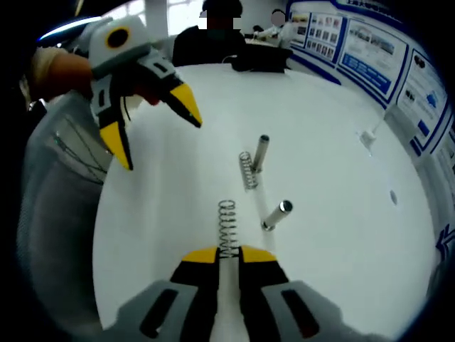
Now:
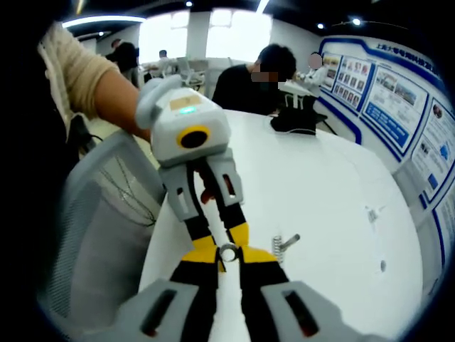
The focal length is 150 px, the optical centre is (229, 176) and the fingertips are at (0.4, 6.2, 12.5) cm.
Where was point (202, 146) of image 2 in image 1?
[127, 44]
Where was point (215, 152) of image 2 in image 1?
[142, 54]
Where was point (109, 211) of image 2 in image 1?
[61, 169]
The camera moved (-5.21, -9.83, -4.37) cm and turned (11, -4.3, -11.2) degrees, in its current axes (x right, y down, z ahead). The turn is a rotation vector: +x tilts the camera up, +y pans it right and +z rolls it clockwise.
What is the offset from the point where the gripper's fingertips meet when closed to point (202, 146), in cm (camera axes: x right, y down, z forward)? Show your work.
Same point in image 1: (127, 44)
Lens distortion: too large to triangulate
Depth ≈ 13.6 cm
Right of the camera = (x - centre x) · depth / focal length = (202 - 229) · 13.6 / 150 = -2.4 cm
Down from the camera = (y - centre y) · depth / focal length = (146 - 176) · 13.6 / 150 = -2.7 cm
From the fingertips = (right, down, depth) - fingertips = (-2.4, -2.7, 13.6) - (0.4, 6.2, 12.5) = (-2.8, -8.9, 1.1) cm
Between the fingers? no
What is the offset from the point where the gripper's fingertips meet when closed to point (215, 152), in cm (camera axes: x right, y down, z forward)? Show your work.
Same point in image 1: (142, 54)
Lens distortion: too large to triangulate
Depth ≈ 15.9 cm
Right of the camera = (x - centre x) · depth / focal length = (215 - 229) · 15.9 / 150 = -1.5 cm
Down from the camera = (y - centre y) · depth / focal length = (152 - 176) · 15.9 / 150 = -2.5 cm
From the fingertips = (right, down, depth) - fingertips = (-1.5, -2.5, 15.9) - (0.4, 6.2, 12.5) = (-1.9, -8.7, 3.4) cm
Between the fingers? no
